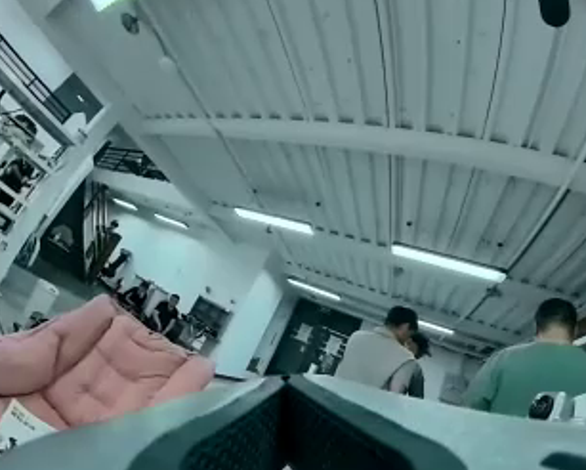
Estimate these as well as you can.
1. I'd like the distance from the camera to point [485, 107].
1.72 metres
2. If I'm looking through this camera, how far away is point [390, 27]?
1.55 metres
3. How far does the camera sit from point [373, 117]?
2.24 metres
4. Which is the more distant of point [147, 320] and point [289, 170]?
Point [147, 320]
